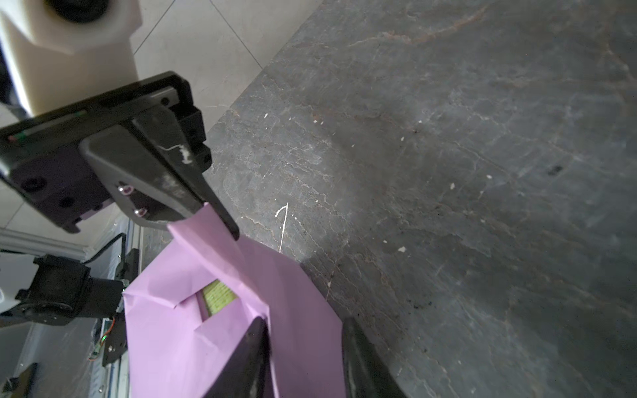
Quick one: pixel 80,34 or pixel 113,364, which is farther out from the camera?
Pixel 113,364.
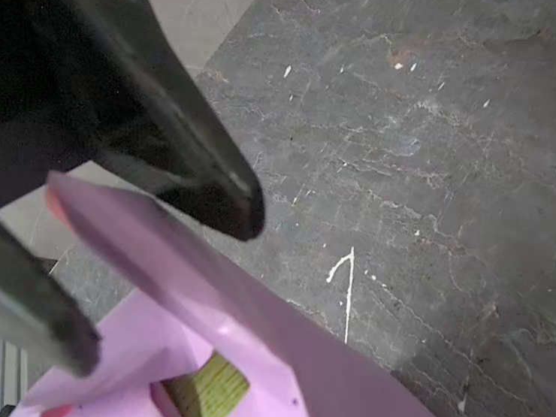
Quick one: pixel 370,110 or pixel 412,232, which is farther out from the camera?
Pixel 370,110.
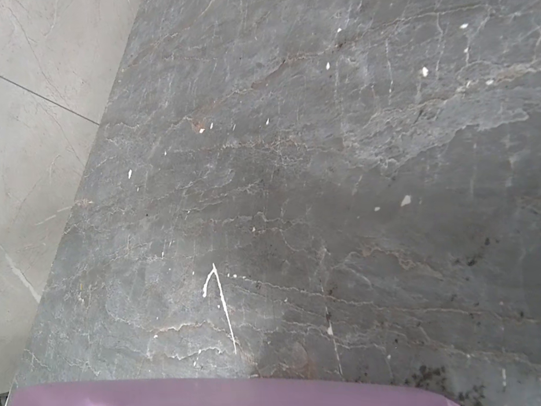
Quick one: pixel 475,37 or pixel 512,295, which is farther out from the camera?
Pixel 475,37.
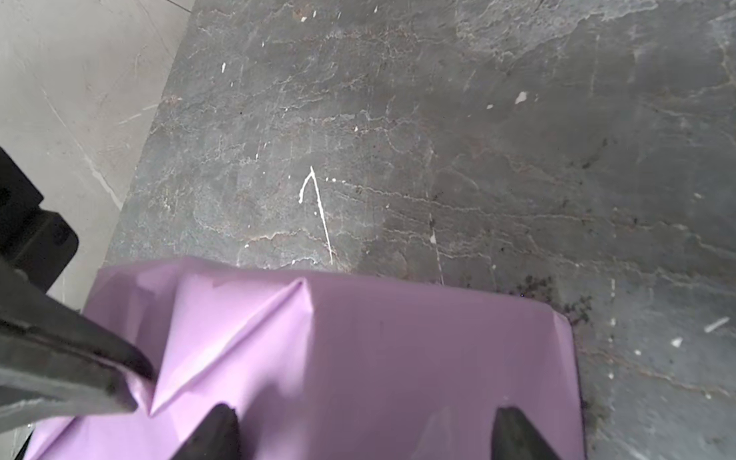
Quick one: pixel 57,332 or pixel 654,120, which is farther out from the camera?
Pixel 654,120.
